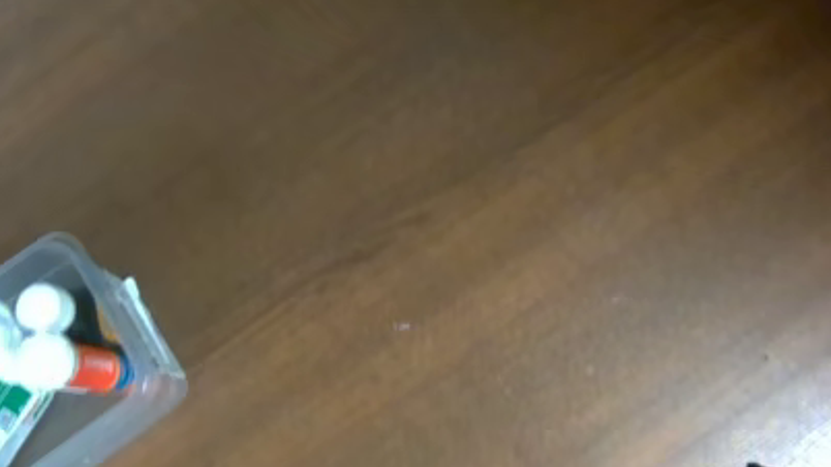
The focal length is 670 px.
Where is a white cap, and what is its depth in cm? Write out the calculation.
Pixel: (44, 306)
Endpoints: (15, 307), (75, 307)
Size in pixels = 75 - 15 = 60 px
Real size ≈ 3.6 cm
Depth = focal length × real size / size in pixels = 670 × 3.6 / 60 = 40.2 cm
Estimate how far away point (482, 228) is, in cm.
50.7
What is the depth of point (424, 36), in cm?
55.1
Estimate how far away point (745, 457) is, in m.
0.45
